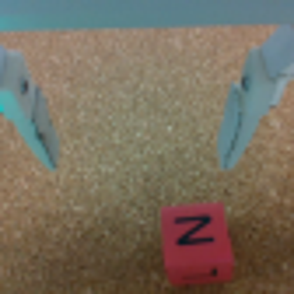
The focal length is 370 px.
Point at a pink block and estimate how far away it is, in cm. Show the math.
Location: (197, 250)
Edges: (166, 243), (229, 243)
Apparent size = 229 − 166 = 63 px
True size ≈ 3.3 cm
Depth = focal length × true size / apparent size = 370 × 3.3 / 63 = 19.4 cm
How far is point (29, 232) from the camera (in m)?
0.25
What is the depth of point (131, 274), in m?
0.22
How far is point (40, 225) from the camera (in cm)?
25.1
